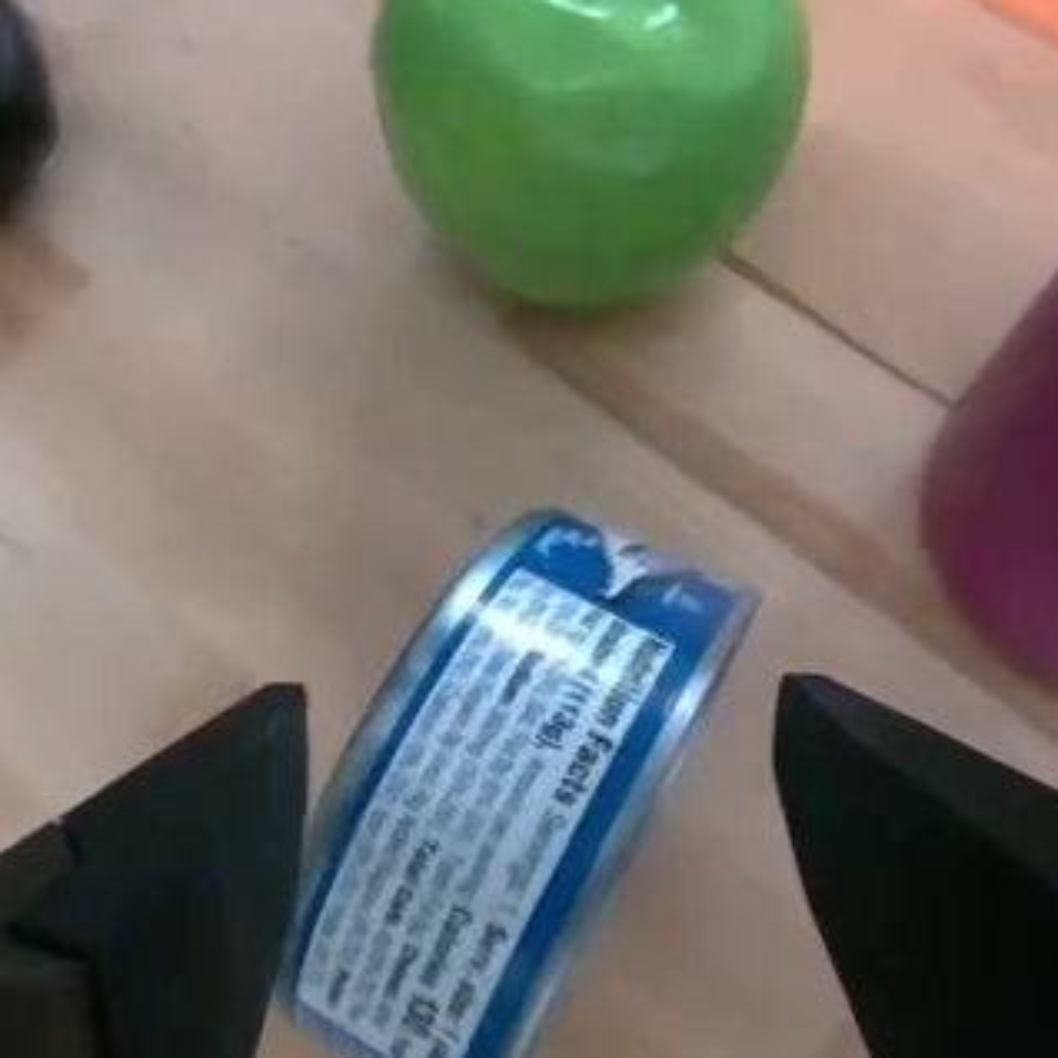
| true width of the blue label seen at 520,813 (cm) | 3.3 |
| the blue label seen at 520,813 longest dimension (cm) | 7.4 |
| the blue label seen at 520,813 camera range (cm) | 11.9 |
